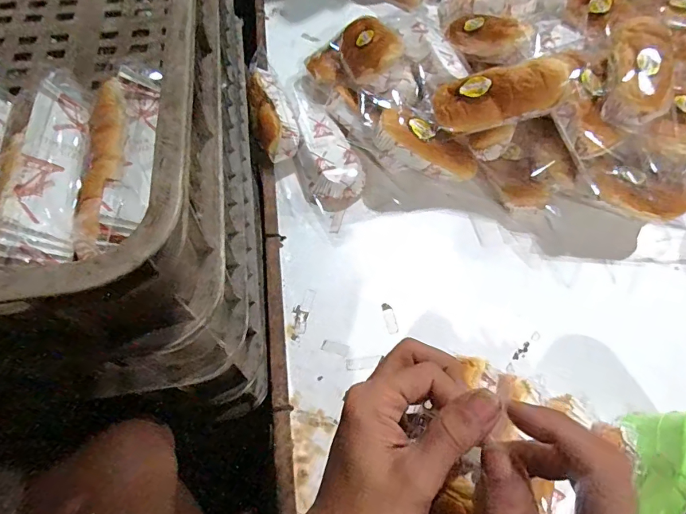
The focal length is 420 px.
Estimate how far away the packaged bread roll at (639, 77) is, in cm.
50.2
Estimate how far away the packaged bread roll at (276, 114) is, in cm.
59.2
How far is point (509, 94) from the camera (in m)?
0.485
